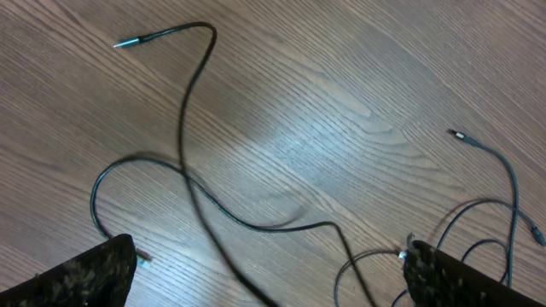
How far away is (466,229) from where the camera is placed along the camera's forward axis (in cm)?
40.7

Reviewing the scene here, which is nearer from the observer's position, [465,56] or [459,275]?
[459,275]

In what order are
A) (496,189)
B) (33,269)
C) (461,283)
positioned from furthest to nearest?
(496,189) > (33,269) > (461,283)

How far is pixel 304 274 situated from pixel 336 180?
14.2cm

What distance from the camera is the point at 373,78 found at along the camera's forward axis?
35.6 cm

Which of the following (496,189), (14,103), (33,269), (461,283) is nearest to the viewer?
(461,283)

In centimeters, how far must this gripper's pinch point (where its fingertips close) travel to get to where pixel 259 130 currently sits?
26.5

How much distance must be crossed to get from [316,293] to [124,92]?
37.2 centimetres

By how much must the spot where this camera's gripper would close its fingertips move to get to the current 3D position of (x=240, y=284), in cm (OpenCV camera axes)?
(-4.6, 14.7, 28.8)

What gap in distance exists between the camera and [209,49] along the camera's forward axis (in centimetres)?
33.0

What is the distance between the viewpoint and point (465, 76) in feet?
1.209

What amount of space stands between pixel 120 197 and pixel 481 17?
0.520 m

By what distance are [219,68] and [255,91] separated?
0.051 m

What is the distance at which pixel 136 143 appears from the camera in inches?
13.34

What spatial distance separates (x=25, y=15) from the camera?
30.5cm

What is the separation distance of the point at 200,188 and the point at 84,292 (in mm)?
288

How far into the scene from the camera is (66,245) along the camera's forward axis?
1.147 ft

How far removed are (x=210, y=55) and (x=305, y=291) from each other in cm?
34.4

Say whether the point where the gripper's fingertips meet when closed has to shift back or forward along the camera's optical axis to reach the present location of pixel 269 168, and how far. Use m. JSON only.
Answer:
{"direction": "forward", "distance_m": 0.266}

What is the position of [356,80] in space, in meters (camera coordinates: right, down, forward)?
(0.105, -0.094, 0.354)

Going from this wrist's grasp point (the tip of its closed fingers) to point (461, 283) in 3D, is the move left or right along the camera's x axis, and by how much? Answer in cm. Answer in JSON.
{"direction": "right", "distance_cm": 4.7}

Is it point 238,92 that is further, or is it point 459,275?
point 238,92

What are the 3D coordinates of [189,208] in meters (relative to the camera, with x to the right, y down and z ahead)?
(-0.109, 0.071, 0.359)

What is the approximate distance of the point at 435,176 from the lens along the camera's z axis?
0.388 m

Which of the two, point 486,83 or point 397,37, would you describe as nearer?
point 397,37

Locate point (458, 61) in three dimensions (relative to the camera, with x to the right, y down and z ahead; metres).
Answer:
(0.245, -0.122, 0.364)

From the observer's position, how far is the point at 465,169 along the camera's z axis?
391mm
